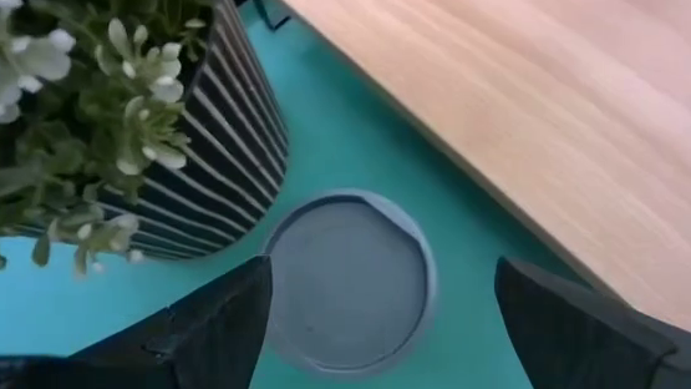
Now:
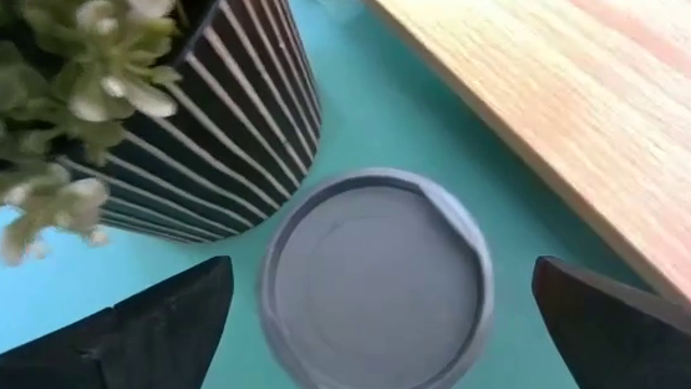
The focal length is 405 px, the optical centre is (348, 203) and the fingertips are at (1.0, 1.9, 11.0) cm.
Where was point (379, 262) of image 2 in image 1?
[344, 261]
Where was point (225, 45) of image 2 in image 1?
[209, 98]
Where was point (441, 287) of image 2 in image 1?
[393, 277]
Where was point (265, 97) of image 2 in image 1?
[242, 133]
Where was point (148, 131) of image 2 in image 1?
[161, 176]
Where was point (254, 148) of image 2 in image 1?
[236, 176]
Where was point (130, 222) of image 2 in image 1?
[139, 246]
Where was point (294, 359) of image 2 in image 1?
[285, 344]
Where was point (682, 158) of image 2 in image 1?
[572, 154]
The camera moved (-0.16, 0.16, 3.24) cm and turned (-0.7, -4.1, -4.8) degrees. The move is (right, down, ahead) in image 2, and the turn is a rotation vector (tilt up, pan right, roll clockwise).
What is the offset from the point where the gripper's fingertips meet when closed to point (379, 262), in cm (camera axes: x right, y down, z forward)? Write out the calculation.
Same point in image 1: (344, 261)
Lens distortion: small
Without the rotation = (344, 261) rotated by (0.7, 4.1, 4.8) degrees = (368, 257)
Shift in x = 368 - 379 = -11 px
Pixels from centre = 368 - 348 = 20 px
Depth = (focal length × move right - pixels from centre × move ahead) / shift = (405 × (-0.16) - 20 × 3.24) / (-11) = (-64.8 - 64.8) / (-11) = -129.6 / (-11) = 11.8 cm
Right of the camera = (x - centre x) × depth / focal length = (379 - 348) × 11.8 / 405 = 0.9 cm
Down from the camera = (y - centre y) × depth / focal length = (262 - 203) × 11.8 / 405 = 1.7 cm
Offset = (right, down, depth) - fingertips = (0.9, 1.7, 11.8) - (1.0, 1.9, 11.0) = (-0.1, -0.2, 0.8) cm
If I closed now, would that point be between the fingertips? maybe
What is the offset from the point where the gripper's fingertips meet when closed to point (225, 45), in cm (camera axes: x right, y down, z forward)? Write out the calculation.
Same point in image 1: (209, 98)
Lens distortion: small
Without the rotation = (209, 98) rotated by (0.7, 4.1, 4.8) degrees = (249, 85)
Shift in y = 85 - 45 = 40 px
Pixels from centre = 85 - 203 = -118 px
Depth = (focal length × move down - pixels from centre × move ahead) / shift = (405 × 0.16 - (-118) × 3.24) / 40 = (64.8 - (-382.32)) / 40 = 447.12 / 40 = 11.2 cm
Right of the camera = (x - centre x) × depth / focal length = (225 - 348) × 11.2 / 405 = -3.4 cm
Down from the camera = (y - centre y) × depth / focal length = (45 - 203) × 11.2 / 405 = -4.4 cm
Offset = (right, down, depth) - fingertips = (-3.4, -4.4, 11.2) - (1.0, 1.9, 11.0) = (-4.4, -6.3, 0.2) cm
If I closed now, would that point be between the fingertips? no
